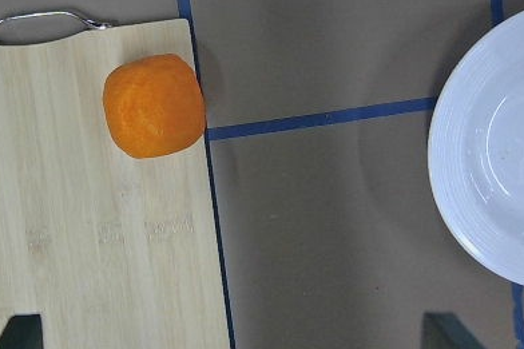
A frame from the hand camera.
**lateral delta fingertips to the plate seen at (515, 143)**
25cm right

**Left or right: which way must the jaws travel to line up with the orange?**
Left

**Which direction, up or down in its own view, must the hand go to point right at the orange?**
Up

